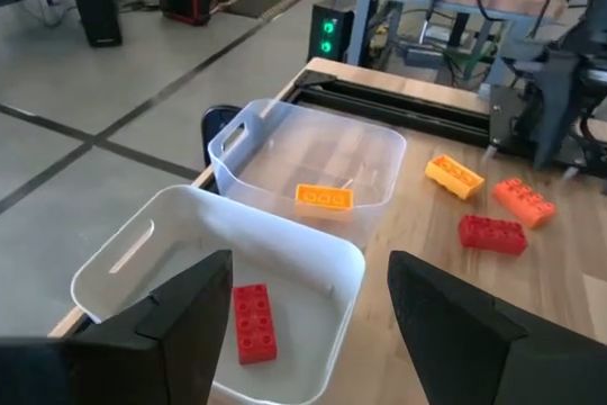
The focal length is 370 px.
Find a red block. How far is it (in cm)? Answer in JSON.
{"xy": [254, 322], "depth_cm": 30.1}
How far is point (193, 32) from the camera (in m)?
3.039
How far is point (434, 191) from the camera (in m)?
0.464
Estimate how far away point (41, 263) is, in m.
1.362
